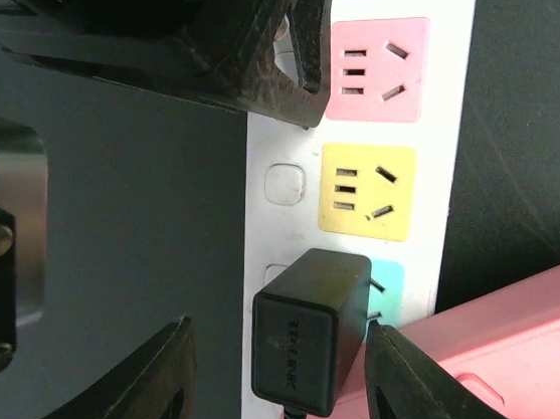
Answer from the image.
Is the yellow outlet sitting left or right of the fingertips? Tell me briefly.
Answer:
right
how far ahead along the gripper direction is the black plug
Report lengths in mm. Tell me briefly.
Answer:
Estimated 12 mm.
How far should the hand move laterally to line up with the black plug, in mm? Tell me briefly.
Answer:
From here, 8 mm right.
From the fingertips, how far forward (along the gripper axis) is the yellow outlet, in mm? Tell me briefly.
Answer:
Around 60 mm forward.
